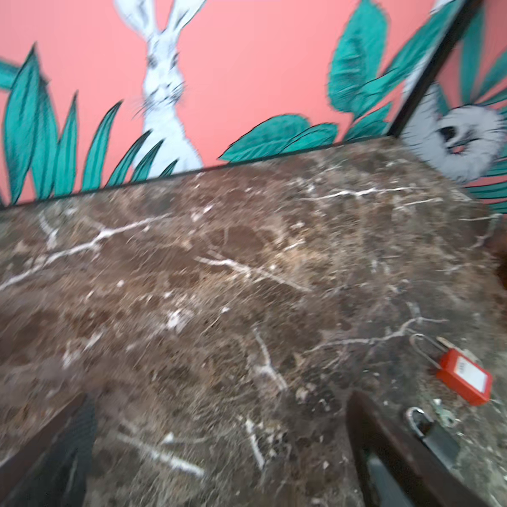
Are the jaws located left of the small black-bodied padlock seen at (x=428, y=430) in this frame? (yes/no)
=> yes
If we want the gripper farther from the red padlock seen at (x=467, y=379), do we nudge it right or left?
=> left
If the gripper moves 9 cm forward, will its fingertips overshoot the small black-bodied padlock seen at (x=428, y=430)? (yes/no)
=> no
